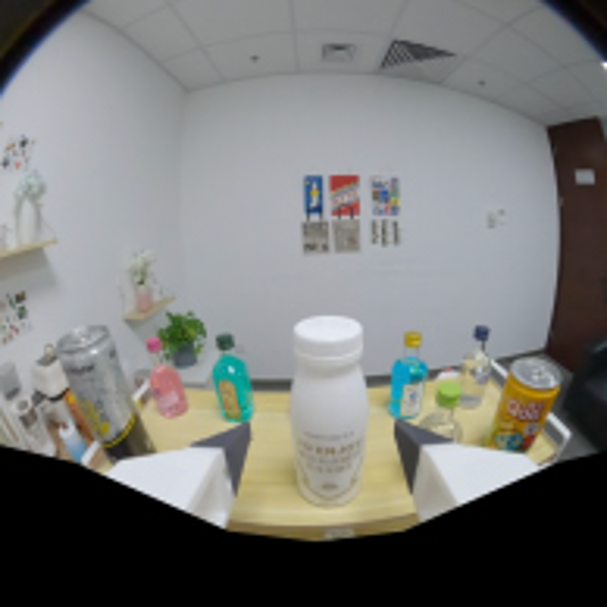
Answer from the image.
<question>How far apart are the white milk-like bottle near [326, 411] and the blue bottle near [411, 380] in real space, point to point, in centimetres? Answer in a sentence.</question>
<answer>Taking depth into account, the white milk-like bottle near [326, 411] and the blue bottle near [411, 380] are 14.7 cm apart.</answer>
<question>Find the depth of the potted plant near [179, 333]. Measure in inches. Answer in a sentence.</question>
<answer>The depth of the potted plant near [179, 333] is 52.9 in.</answer>
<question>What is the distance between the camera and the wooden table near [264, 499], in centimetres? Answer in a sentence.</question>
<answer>The range from the camera to the wooden table near [264, 499] is 18.2 cm.</answer>
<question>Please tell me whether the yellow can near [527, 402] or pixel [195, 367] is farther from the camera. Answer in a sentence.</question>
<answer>Between the yellow can near [527, 402] and pixel [195, 367], the greater distance from the camera belongs to pixel [195, 367].</answer>
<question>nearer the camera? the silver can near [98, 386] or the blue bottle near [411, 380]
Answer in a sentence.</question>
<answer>From the camera's viewpoint, the closer of the silver can near [98, 386] and the blue bottle near [411, 380] is the silver can.</answer>
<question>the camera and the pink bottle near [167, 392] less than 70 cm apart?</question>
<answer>Yes</answer>
